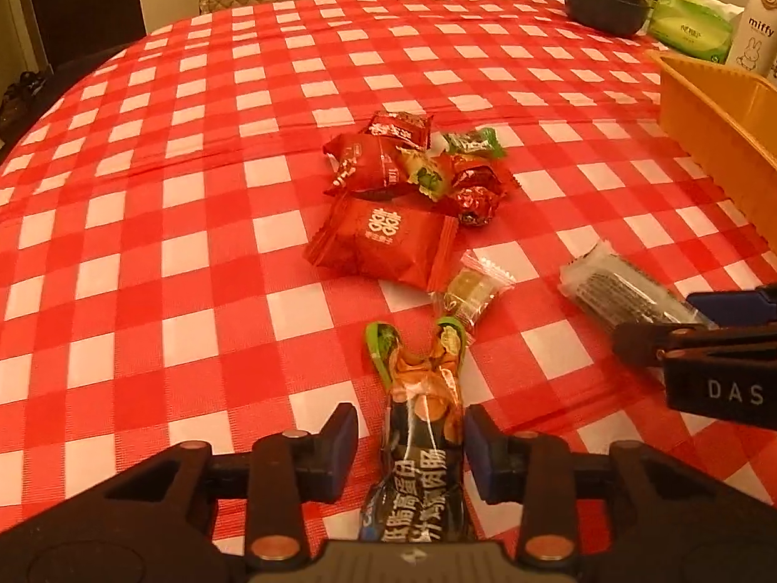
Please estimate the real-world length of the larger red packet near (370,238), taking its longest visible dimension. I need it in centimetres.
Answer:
7
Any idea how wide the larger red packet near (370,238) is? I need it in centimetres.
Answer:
4
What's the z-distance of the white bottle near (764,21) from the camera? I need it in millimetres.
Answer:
409
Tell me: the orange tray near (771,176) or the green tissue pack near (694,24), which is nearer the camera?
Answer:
orange tray
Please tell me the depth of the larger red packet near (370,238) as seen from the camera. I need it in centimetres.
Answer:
22
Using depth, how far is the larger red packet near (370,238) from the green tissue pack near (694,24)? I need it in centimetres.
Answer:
69
